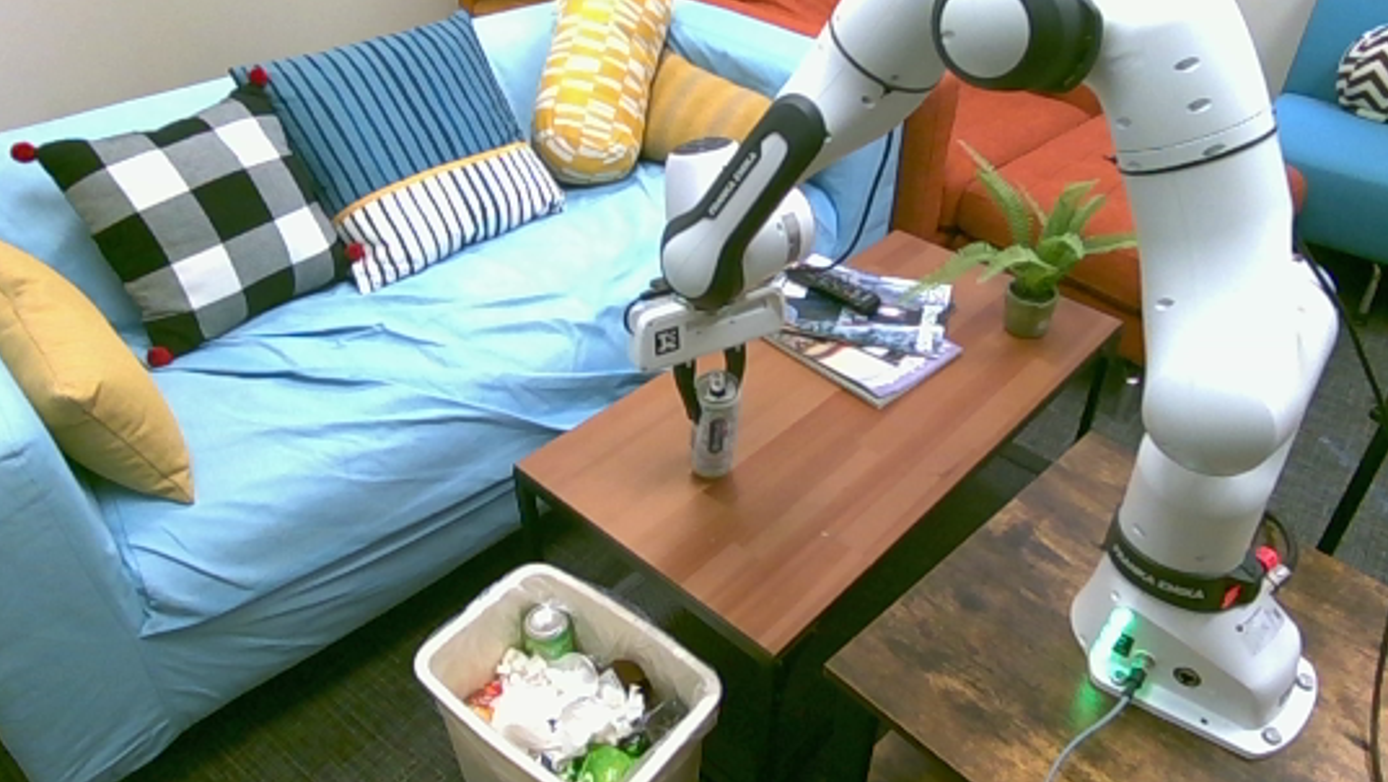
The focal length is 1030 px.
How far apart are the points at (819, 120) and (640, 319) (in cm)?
35.8
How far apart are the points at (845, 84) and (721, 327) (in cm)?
39.7
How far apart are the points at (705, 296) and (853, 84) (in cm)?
25.3
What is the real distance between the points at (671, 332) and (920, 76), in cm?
43.7
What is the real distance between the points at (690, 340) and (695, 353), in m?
0.02
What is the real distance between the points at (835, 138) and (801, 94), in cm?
4.8
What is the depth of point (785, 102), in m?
0.90
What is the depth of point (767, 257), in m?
1.03
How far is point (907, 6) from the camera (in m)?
0.82
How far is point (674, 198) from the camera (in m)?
1.10
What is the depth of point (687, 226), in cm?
99.9
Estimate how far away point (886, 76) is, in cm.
86.3
